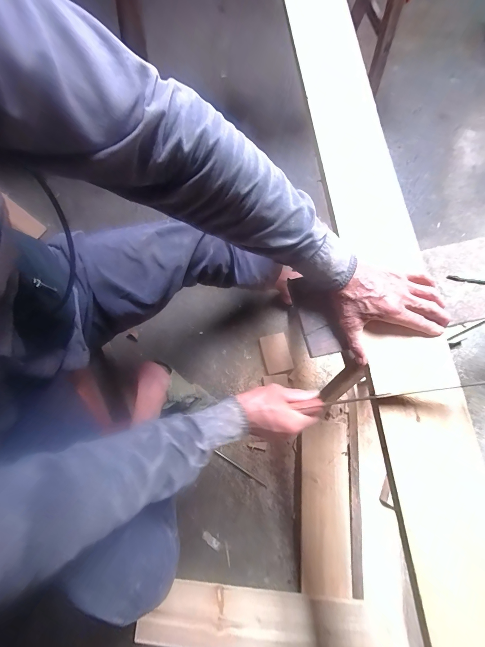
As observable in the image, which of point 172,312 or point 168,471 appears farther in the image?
point 172,312

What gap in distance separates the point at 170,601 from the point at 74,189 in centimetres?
124.7

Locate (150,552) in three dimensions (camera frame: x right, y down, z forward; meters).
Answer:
(-0.138, 0.343, 0.397)

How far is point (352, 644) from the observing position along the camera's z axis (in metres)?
0.61

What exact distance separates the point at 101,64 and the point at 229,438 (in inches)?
15.77

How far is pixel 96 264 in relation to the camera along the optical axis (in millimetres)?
476

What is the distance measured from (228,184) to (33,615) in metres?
1.24

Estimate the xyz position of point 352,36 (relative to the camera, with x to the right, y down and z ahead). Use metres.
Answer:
(0.218, -0.566, 0.524)

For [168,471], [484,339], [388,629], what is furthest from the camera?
[484,339]

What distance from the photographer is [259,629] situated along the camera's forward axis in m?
0.64

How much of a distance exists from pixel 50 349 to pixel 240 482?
0.63 meters

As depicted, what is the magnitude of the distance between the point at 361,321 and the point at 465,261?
231 millimetres

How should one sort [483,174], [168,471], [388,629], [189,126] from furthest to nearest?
[483,174] → [388,629] → [168,471] → [189,126]

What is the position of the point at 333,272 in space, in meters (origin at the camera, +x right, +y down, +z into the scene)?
(0.121, -0.067, 0.350)

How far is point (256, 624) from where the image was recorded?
2.103 ft

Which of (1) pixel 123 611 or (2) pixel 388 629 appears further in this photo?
(2) pixel 388 629

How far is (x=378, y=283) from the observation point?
0.36 meters

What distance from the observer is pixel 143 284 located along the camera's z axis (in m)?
0.50

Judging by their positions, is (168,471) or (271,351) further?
(271,351)

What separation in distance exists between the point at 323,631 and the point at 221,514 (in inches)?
13.19

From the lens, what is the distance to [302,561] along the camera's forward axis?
0.69m

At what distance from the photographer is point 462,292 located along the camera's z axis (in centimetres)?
42.3

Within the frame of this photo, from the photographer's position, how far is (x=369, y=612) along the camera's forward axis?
640mm
